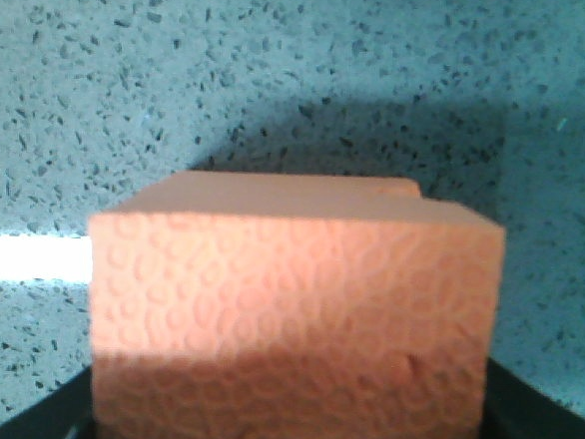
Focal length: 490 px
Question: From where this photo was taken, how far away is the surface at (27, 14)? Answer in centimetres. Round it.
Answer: about 12 cm

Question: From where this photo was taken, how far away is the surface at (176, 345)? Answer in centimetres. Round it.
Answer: about 7 cm

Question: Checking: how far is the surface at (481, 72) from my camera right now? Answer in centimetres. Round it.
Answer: about 13 cm

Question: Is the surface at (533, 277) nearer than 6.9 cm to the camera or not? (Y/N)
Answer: N

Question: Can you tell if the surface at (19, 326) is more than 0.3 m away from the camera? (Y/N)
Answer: N

